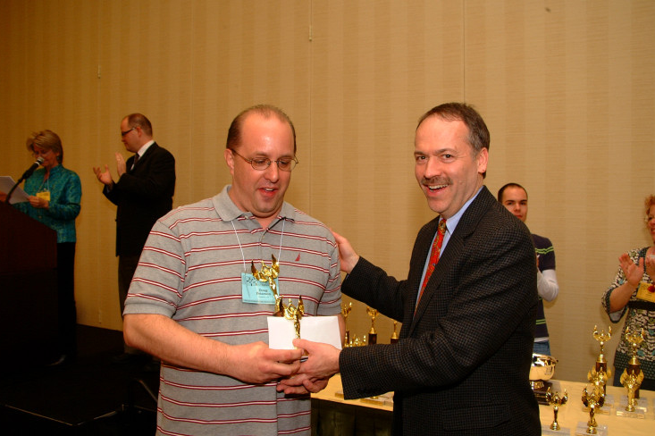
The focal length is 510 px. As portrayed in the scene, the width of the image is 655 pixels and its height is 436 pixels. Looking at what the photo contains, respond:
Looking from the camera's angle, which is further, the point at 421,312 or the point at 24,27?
the point at 24,27

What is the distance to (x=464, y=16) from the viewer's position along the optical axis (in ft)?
14.5

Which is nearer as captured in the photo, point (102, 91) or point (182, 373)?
point (182, 373)

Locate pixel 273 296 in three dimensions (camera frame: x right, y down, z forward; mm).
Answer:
(-161, 235, 1531)

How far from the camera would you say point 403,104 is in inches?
185

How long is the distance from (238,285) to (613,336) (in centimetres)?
356

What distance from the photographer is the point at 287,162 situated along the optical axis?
1.64m

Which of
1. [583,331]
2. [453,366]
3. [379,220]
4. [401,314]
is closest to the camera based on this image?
[453,366]

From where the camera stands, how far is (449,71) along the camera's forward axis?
450 centimetres

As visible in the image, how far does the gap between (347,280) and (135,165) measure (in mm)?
3096

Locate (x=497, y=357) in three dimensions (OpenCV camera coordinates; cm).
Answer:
(50, 41, 150)

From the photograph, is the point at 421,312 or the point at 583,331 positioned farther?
the point at 583,331

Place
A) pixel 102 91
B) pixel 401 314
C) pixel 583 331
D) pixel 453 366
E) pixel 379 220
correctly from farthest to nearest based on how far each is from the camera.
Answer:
pixel 102 91, pixel 379 220, pixel 583 331, pixel 401 314, pixel 453 366

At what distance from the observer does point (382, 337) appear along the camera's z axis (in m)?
4.79

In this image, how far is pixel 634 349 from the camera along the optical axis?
2581mm

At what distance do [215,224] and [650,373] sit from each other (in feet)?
8.54

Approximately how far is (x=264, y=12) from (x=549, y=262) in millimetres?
3853

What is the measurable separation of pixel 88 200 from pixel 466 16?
5.20 m

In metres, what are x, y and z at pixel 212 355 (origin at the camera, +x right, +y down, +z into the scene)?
(-0.31, 0.37, 1.37)

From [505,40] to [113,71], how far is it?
475cm

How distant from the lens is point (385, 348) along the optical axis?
1512 mm

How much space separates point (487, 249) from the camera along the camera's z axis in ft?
4.89

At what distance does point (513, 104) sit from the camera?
4.26m
